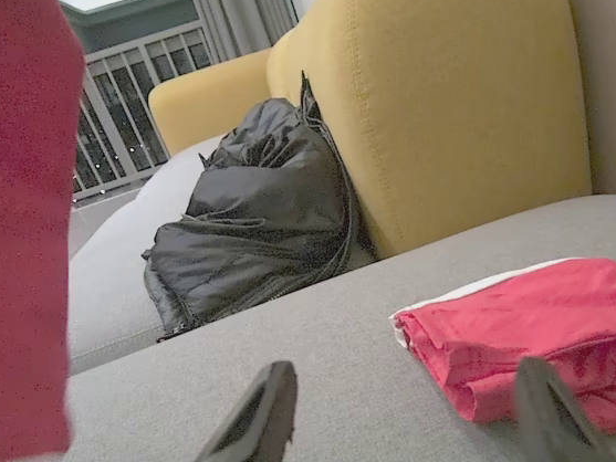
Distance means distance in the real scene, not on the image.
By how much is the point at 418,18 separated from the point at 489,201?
0.781 ft

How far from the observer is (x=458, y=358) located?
0.262m

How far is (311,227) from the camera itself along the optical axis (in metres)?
0.723

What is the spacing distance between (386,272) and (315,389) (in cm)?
19.4

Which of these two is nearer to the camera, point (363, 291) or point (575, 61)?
point (363, 291)

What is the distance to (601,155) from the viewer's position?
705 millimetres

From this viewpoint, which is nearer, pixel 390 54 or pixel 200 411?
pixel 200 411

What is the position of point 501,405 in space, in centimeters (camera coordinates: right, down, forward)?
(9.3, 8.5, 25.0)

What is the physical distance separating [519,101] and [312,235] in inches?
12.23

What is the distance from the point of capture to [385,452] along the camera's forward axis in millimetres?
286

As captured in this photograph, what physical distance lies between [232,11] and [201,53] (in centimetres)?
38.6

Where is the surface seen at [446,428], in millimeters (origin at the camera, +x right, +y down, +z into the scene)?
(75, 109, 287)

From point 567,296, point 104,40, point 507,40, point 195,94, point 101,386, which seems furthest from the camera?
point 104,40

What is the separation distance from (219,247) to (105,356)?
201 millimetres

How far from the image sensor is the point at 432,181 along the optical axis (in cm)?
69.2

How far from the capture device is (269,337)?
46.4cm

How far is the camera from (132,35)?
13.542 feet

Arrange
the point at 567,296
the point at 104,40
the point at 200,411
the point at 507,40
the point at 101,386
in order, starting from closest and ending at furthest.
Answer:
the point at 567,296
the point at 200,411
the point at 101,386
the point at 507,40
the point at 104,40

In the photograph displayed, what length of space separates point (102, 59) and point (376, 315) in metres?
4.189

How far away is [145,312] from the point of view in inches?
29.47

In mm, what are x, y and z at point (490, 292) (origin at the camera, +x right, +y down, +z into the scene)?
(126, 42, 366)

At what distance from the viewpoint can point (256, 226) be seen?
0.719 metres

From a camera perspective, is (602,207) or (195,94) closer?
(602,207)
